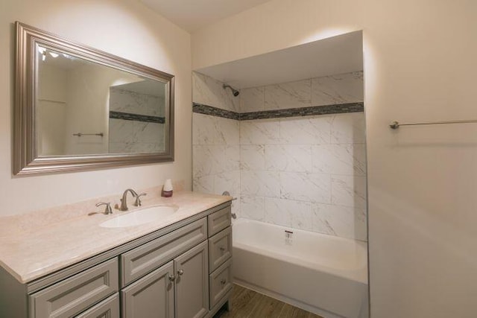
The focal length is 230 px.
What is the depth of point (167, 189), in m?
1.93
